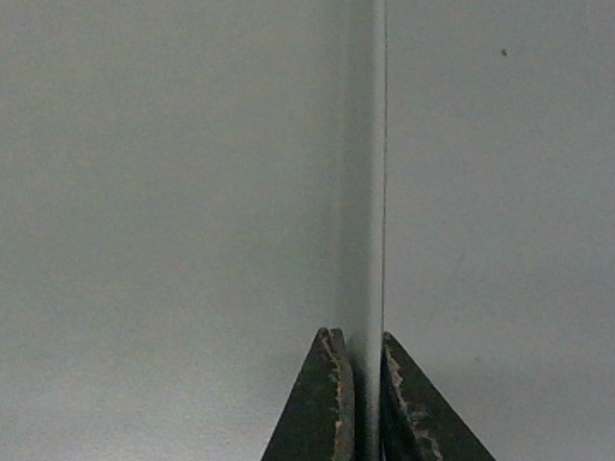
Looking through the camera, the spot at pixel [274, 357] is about 10.9 cm away.
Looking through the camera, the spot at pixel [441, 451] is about 7.6 cm away.
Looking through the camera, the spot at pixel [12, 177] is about 13.4 cm away.
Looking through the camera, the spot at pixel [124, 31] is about 14.8 cm away.
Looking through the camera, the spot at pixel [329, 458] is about 7.4 cm away.
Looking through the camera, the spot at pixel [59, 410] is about 11.1 cm away.
